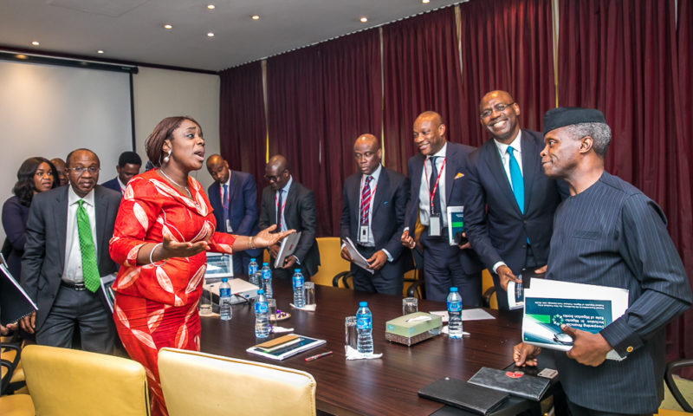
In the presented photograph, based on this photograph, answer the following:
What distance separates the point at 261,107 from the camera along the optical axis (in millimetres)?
7727

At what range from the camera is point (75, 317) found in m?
3.14

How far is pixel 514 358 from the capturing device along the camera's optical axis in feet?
6.85

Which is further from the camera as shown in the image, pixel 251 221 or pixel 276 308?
pixel 251 221

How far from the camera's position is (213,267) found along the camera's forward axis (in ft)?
13.0

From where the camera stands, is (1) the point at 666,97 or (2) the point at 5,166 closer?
(1) the point at 666,97

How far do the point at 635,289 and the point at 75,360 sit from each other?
188 centimetres

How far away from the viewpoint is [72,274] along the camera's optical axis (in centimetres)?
310

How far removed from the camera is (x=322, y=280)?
526cm

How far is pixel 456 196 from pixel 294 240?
1293 mm

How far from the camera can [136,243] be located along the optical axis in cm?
210

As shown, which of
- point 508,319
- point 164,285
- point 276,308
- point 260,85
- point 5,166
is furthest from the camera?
point 260,85

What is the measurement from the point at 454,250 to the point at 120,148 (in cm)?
538

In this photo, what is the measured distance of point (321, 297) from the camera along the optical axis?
3500 mm

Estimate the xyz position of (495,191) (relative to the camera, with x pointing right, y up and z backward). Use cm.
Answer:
(94, 10, -326)

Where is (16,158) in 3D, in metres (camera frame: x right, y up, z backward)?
(-4.15, 0.63, -6.48)

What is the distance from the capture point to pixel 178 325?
2258 millimetres

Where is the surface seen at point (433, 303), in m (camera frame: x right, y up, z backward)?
(0.53, -0.58, -3.12)

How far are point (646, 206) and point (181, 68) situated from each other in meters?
7.43

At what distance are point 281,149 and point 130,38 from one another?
242 cm

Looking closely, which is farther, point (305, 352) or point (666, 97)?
point (666, 97)

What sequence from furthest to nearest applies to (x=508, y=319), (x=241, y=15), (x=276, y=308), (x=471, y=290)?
(x=241, y=15) > (x=471, y=290) > (x=276, y=308) > (x=508, y=319)

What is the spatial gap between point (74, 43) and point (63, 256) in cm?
429
